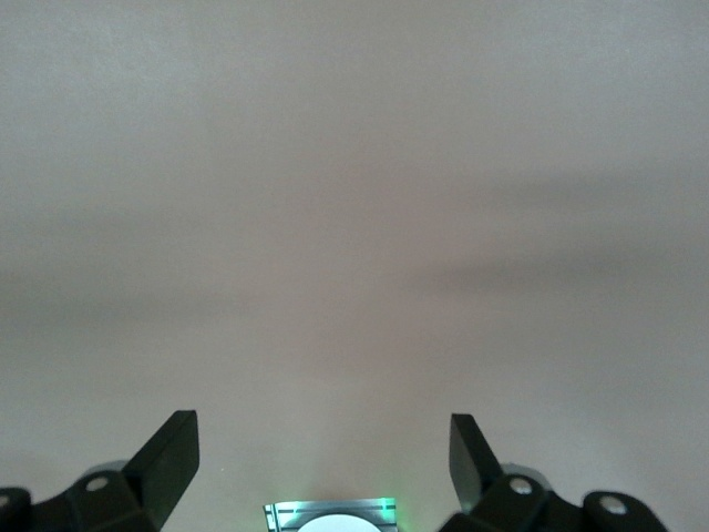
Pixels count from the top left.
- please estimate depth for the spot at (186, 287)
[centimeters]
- Close to 50.9 cm.
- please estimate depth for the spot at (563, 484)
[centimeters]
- Close to 62.2 cm.
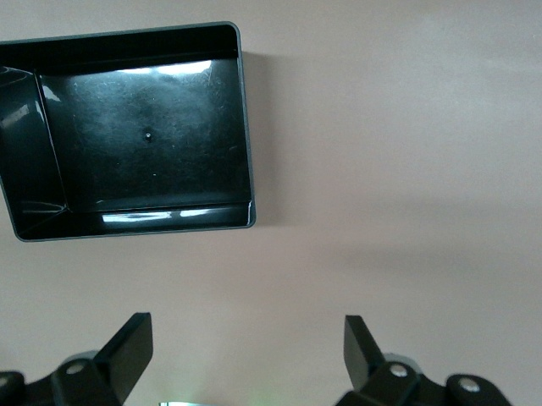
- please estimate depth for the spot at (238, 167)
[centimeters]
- Close to 50.5 cm.
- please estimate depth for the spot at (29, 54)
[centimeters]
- Close to 41.8 cm.
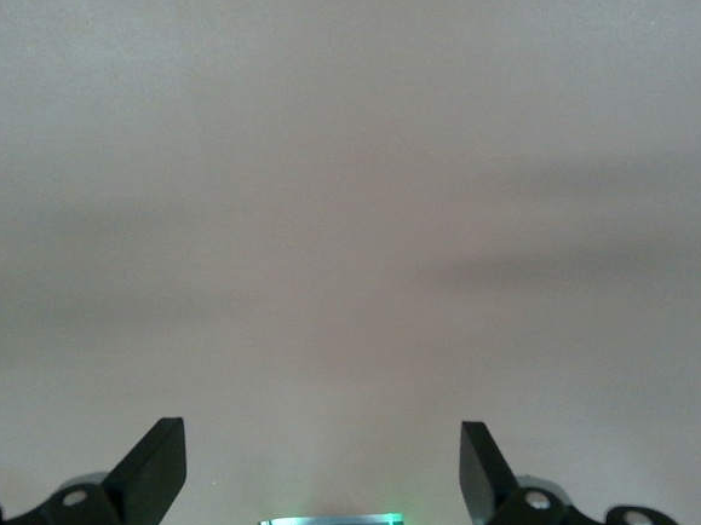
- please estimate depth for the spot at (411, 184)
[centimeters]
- Close to 47.1 cm.
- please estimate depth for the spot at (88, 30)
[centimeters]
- Close to 42.7 cm.
